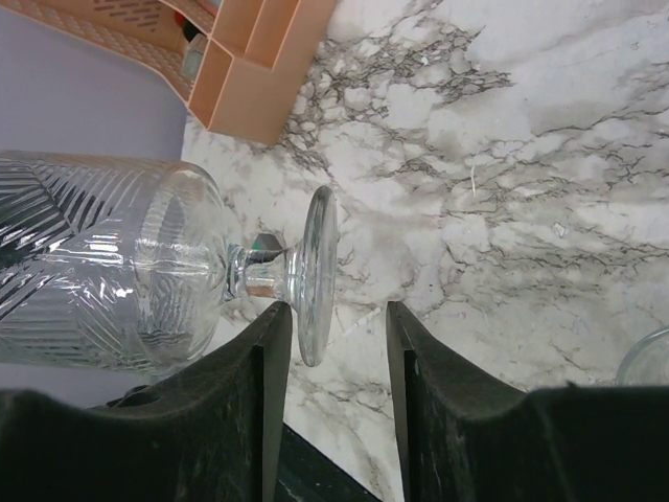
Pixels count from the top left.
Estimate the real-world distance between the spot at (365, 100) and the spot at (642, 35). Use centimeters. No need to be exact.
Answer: 24
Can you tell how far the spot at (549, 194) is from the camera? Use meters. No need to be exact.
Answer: 0.31
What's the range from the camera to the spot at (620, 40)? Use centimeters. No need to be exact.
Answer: 28
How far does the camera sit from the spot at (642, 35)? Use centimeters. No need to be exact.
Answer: 27
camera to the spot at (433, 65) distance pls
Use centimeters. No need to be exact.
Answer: 39
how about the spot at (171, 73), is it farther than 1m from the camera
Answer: No.
